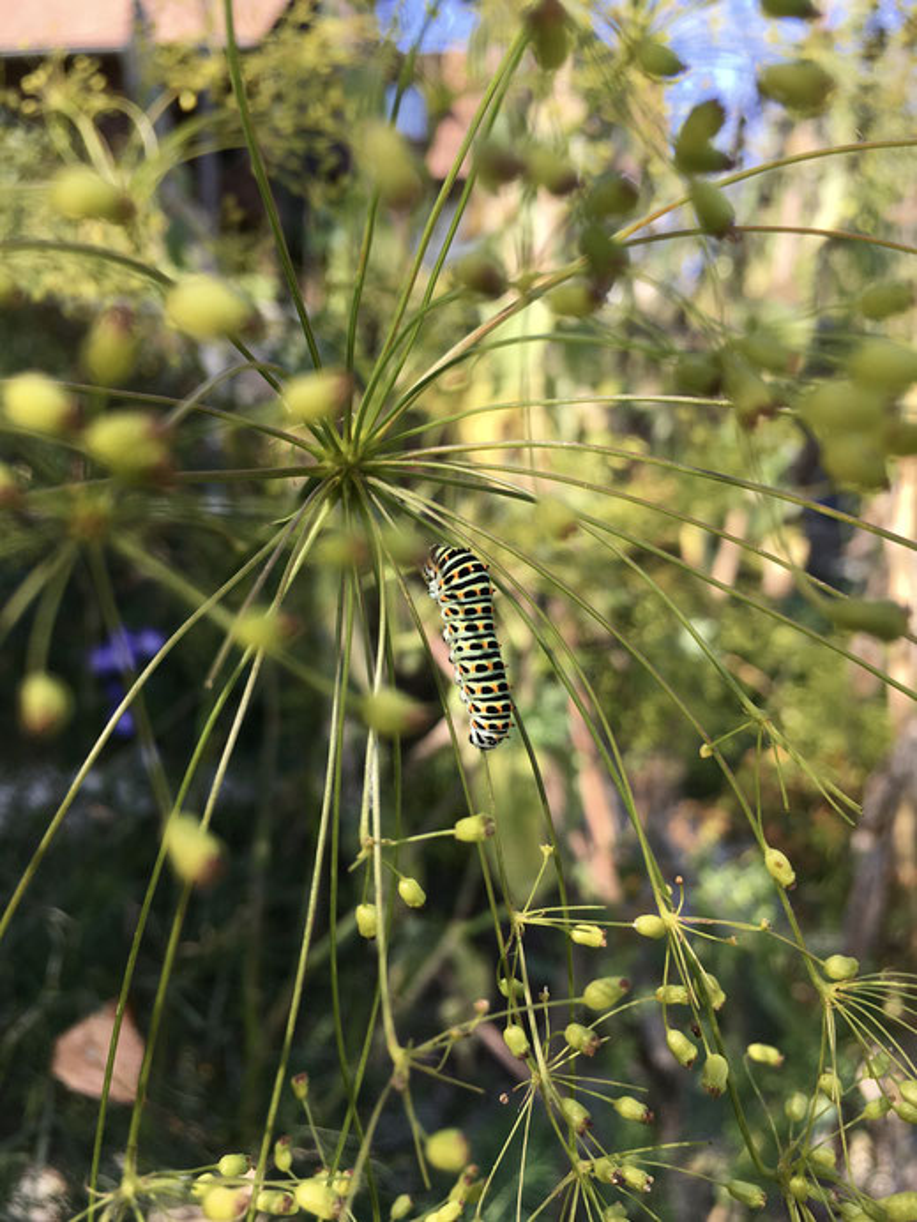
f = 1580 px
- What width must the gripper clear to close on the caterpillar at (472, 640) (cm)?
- 0.7 cm
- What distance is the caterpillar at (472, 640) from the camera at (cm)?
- 22.6 cm
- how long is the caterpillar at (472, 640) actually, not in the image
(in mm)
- 29 mm
